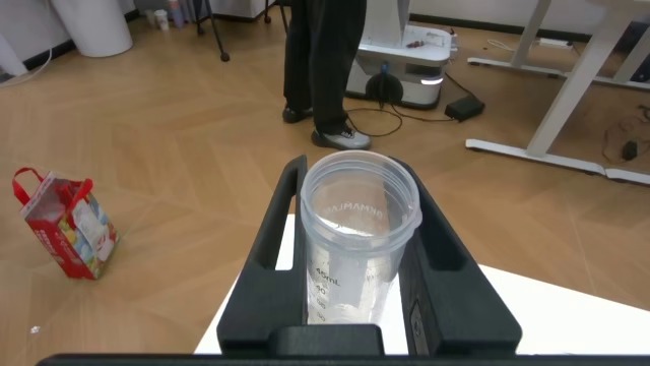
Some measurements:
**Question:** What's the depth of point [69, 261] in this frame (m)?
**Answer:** around 0.97 meters

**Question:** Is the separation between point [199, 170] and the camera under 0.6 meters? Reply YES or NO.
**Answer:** NO

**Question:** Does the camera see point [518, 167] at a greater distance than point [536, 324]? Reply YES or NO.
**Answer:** YES

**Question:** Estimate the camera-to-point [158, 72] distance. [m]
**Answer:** around 2.08 meters

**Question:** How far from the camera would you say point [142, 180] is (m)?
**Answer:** around 1.40 meters

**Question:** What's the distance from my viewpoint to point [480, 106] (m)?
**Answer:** around 1.73 meters

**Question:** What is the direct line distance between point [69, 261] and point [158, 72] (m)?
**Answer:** around 1.47 meters

